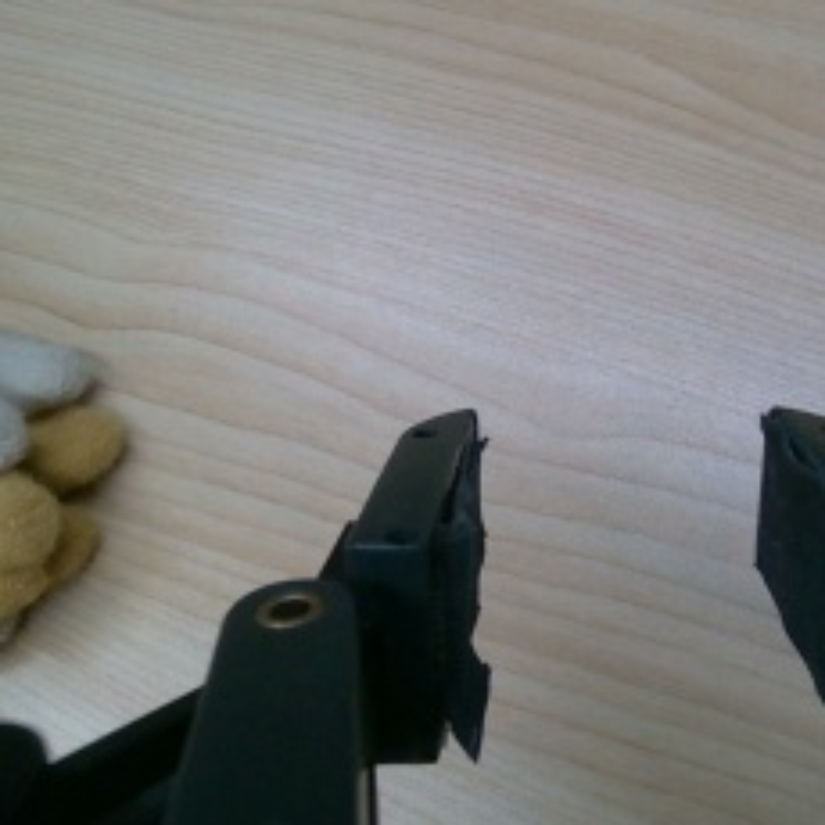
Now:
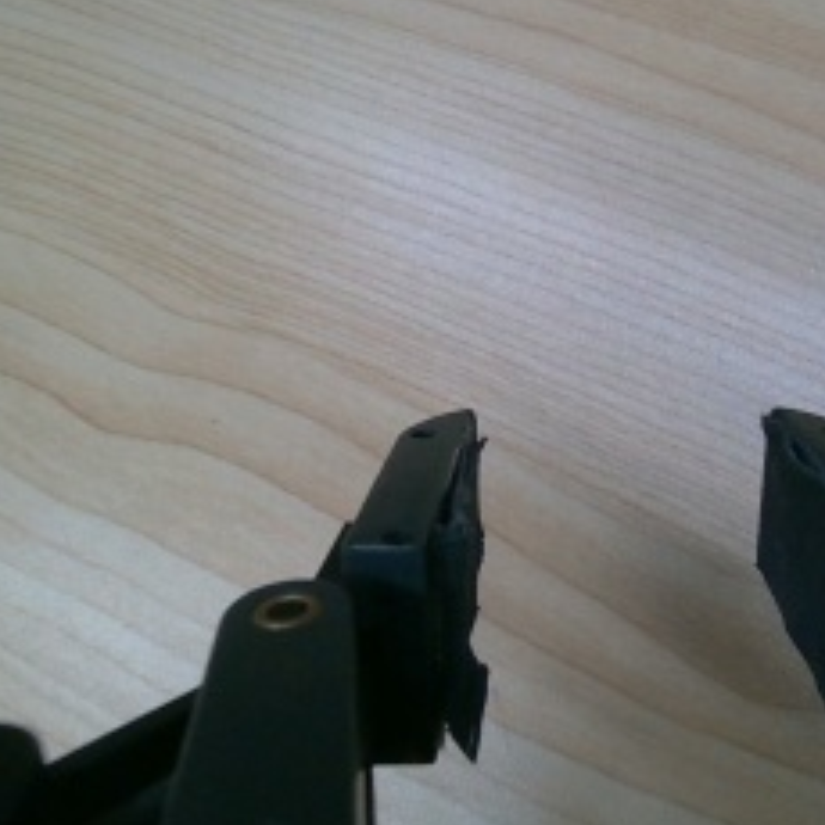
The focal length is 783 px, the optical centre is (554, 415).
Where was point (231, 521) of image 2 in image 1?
[194, 375]
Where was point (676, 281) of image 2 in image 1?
[508, 182]
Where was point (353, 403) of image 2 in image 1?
[281, 286]
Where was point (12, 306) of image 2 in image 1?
[7, 250]
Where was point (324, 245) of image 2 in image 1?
[251, 184]
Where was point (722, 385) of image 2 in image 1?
[544, 244]
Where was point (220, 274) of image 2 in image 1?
[172, 211]
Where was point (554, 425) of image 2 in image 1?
[428, 283]
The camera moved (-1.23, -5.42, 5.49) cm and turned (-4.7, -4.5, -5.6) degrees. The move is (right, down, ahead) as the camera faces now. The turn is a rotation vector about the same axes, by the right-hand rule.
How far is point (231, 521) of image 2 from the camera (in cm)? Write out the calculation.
In image 1: (194, 375)
Lens distortion: small
Without the rotation = (194, 375) rotated by (4.7, 4.5, 5.6) degrees = (272, 281)
Disparity in y = 281 - 521 = -240 px
Pixels from centre = 281 - 415 = -134 px
Depth = (focal length * move down - pixels from centre * move ahead) / disparity = (783 * (-5.42) - (-134) * 5.49) / (-240) = (-4243.86 - (-735.66)) / (-240) = -3508.2 / (-240) = 14.6 cm
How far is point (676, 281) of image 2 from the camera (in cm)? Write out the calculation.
In image 1: (508, 182)
Lens distortion: small
Without the rotation = (508, 182) rotated by (4.7, 4.5, 5.6) degrees = (596, 110)
Disparity in y = 110 - 281 = -171 px
Pixels from centre = 110 - 415 = -305 px
Depth = (focal length * move down - pixels from centre * move ahead) / disparity = (783 * (-5.42) - (-305) * 5.49) / (-171) = (-4243.86 - (-1674.45)) / (-171) = -2569.41 / (-171) = 15.0 cm
